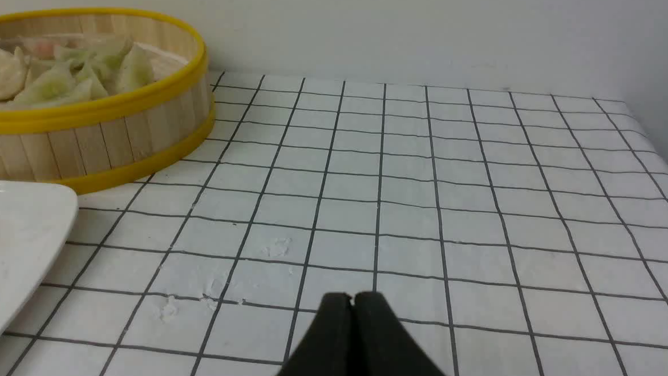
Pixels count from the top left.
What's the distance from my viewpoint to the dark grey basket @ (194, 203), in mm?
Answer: Not visible
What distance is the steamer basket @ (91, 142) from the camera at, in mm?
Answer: 392
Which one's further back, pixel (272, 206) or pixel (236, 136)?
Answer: pixel (236, 136)
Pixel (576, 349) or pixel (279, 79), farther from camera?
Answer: pixel (279, 79)
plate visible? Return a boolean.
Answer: True
